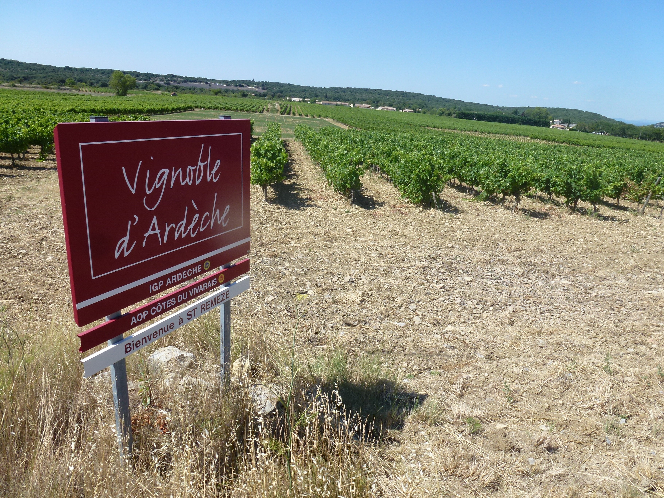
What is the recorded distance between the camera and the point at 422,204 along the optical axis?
1258cm

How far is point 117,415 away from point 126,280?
75 cm

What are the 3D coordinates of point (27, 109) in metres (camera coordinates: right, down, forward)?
(-21.71, -9.95, 27.91)

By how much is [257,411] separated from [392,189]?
13.2 meters

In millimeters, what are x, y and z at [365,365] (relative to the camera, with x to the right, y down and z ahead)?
(326, 1148, 3859)

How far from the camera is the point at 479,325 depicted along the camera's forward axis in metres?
5.28

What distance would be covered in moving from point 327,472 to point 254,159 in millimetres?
11201

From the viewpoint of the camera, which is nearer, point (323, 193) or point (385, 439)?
point (385, 439)

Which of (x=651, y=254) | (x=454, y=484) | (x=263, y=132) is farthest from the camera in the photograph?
(x=263, y=132)

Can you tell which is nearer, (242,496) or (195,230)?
(242,496)

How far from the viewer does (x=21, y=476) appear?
6.72ft

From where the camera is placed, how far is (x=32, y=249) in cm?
693

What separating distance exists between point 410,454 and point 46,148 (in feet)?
56.6

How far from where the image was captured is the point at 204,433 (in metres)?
2.22

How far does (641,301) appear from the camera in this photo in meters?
6.21

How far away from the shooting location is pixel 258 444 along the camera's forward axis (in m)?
2.33

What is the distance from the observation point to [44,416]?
2428 mm

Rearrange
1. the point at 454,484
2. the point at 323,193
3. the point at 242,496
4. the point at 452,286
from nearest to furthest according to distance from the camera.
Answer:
the point at 242,496 < the point at 454,484 < the point at 452,286 < the point at 323,193

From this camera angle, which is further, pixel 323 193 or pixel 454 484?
pixel 323 193

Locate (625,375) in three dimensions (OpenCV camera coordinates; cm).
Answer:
(301, 129, 401)

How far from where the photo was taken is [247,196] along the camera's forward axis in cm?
326

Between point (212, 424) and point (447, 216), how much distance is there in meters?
10.1

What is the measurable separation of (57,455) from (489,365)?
3.86 meters
